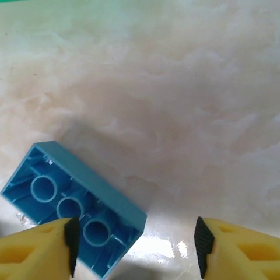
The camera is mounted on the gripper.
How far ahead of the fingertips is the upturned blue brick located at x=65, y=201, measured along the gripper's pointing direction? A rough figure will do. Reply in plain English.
The upturned blue brick located at x=65, y=201: 2 cm.

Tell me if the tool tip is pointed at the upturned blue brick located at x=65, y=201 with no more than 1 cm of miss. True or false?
False

